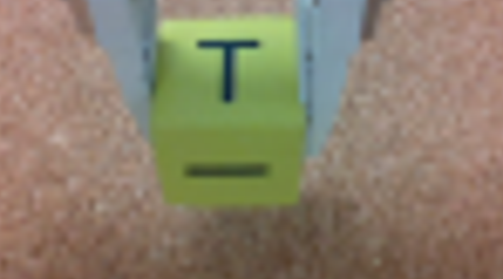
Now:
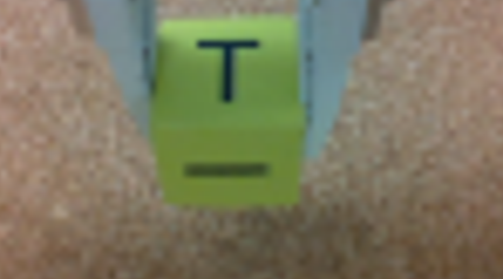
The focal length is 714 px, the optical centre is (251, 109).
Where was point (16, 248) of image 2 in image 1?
[11, 165]
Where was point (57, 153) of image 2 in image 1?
[71, 87]
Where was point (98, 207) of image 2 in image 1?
[96, 142]
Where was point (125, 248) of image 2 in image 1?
[112, 183]
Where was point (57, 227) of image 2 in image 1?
[54, 154]
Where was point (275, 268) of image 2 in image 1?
[252, 226]
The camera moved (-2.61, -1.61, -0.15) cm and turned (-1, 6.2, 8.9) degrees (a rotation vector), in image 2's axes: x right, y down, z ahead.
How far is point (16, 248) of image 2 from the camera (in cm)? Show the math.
Same point in image 1: (11, 165)
Lens distortion: small
With the camera's turn undone = (11, 165) rotated by (1, -6.2, -8.9) degrees = (-66, 199)
Shift in x = -66 - 16 = -82 px
Pixels from centre = -66 - 251 = -317 px
Depth = (focal length * move right - pixels from centre * move ahead) / shift = (714 * (-2.61) - (-317) * (-0.15)) / (-82) = (-1863.54 - 47.55) / (-82) = -1911.09 / (-82) = 23.3 cm
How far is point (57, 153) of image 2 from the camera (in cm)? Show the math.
Same point in image 1: (71, 87)
Lens distortion: small
With the camera's turn undone = (71, 87) rotated by (1, -6.2, -8.9) degrees = (-16, 109)
Shift in x = -16 - 57 = -73 px
Pixels from centre = -16 - 251 = -267 px
Depth = (focal length * move right - pixels from centre * move ahead) / shift = (714 * (-2.61) - (-267) * (-0.15)) / (-73) = (-1863.54 - 40.05) / (-73) = -1903.59 / (-73) = 26.1 cm
